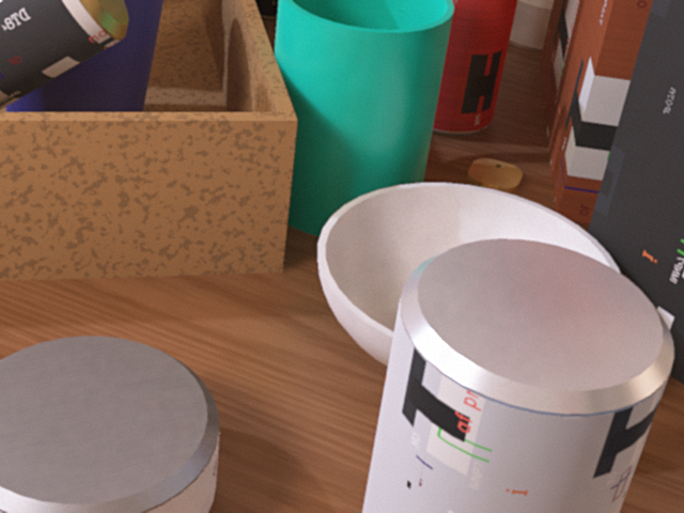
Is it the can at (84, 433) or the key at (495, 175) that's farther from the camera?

the key

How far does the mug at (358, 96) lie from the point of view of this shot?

approx. 0.472m

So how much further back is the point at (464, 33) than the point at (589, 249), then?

approx. 0.106m

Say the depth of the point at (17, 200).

approx. 0.440m

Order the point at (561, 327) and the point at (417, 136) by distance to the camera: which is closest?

the point at (561, 327)

